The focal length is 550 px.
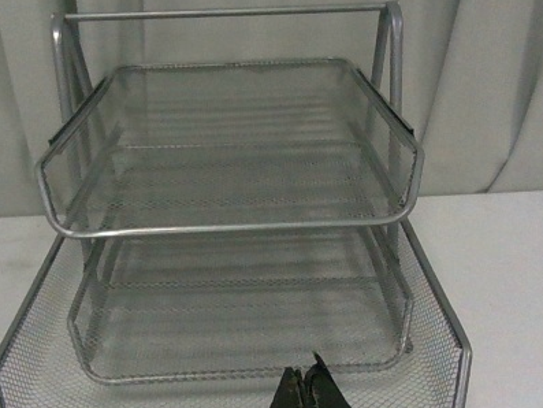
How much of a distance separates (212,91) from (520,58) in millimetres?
346

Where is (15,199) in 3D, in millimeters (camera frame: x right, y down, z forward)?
(-338, -7, 702)

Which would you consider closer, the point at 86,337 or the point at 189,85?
the point at 86,337

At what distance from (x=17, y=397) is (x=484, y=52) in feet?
1.956

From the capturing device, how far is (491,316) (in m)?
0.534

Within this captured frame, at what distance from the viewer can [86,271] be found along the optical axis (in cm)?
47.4

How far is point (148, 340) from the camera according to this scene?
491mm

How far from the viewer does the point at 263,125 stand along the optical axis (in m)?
0.678

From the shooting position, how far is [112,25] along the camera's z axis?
0.608 m

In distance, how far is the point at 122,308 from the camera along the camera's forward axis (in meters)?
0.534

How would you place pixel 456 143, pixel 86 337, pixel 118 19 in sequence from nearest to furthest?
pixel 86 337 → pixel 118 19 → pixel 456 143

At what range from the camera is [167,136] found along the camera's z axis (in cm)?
67.4

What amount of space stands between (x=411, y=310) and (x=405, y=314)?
18 millimetres

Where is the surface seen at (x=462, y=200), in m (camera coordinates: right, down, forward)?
(0.255, -0.003, 0.749)

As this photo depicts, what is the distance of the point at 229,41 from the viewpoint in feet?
2.071

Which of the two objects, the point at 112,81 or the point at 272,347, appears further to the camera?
the point at 112,81

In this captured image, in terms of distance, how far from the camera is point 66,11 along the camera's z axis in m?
0.605

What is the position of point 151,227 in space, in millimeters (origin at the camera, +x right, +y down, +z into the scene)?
(-77, 16, 347)

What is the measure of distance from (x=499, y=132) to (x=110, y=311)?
50.4 centimetres

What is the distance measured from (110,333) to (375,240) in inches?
10.32

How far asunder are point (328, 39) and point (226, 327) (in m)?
0.344

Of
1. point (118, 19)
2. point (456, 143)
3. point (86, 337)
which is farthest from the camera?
point (456, 143)

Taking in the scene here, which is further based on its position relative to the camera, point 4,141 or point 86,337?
point 4,141
